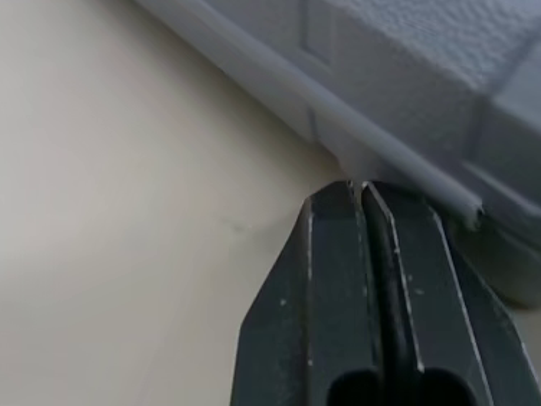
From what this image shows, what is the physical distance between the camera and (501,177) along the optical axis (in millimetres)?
66

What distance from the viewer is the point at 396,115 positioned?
0.248ft

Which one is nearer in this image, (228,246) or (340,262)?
(340,262)

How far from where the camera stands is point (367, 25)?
0.241 ft

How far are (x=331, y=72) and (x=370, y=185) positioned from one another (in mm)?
18

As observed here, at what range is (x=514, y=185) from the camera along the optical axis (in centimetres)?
6.5

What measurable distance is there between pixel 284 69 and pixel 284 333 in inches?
1.97

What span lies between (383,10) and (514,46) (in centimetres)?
1.8

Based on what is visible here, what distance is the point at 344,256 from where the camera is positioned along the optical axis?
6.5cm

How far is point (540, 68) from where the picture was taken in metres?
0.060

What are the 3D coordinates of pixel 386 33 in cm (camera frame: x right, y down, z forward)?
(1.5, -2.2, 7.1)

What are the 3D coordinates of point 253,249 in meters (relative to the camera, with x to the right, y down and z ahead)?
(-0.003, 0.009, 0.103)

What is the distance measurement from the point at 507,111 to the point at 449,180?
0.014m

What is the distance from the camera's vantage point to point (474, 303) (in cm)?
6.0

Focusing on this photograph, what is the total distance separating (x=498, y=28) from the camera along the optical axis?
62 mm

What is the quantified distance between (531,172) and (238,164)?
0.069m

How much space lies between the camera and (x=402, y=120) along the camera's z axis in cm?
7.5

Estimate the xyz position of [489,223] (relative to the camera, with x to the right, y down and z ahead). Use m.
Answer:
(0.029, 0.003, 0.071)
